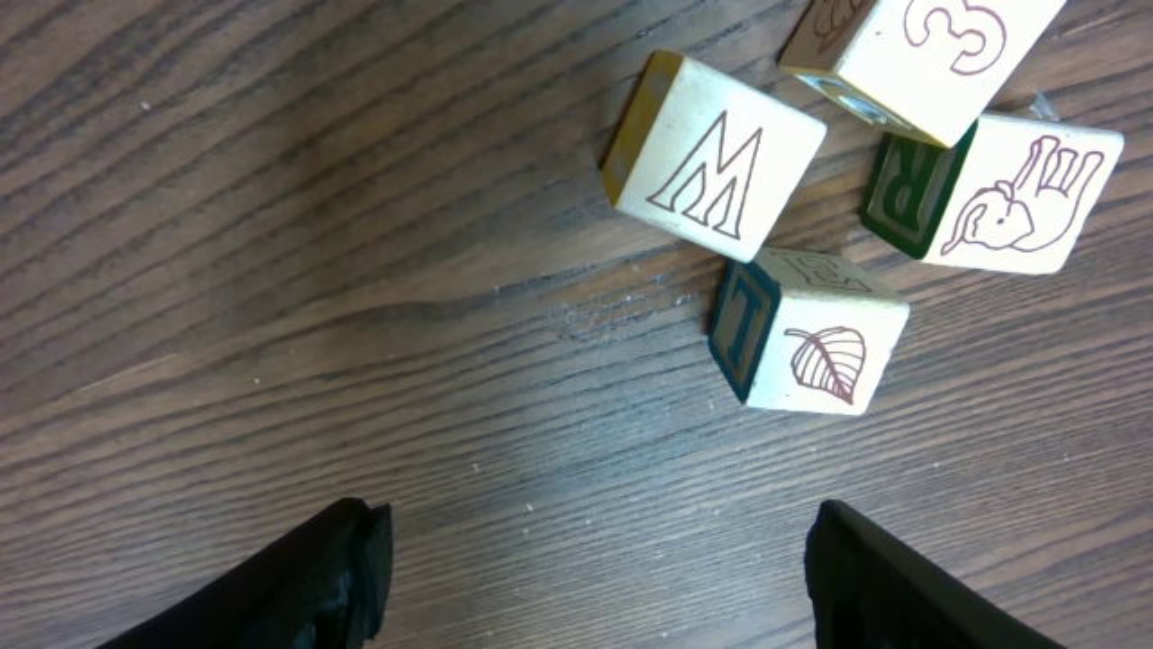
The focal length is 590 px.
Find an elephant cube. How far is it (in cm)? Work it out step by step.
Location: (979, 206)
Edges: (980, 268), (1001, 116)
Size in pixels = √((1001 - 980)² + (268 - 116)²) = 153 px
True size ≈ 3.0 cm
Depth = focal length · true size / size in pixels = 590 · 3.0 / 153 = 11.6 cm
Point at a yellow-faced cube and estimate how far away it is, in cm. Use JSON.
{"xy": [910, 60], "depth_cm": 10.1}
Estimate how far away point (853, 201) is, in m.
0.143
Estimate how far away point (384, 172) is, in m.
0.134
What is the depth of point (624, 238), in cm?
14.5
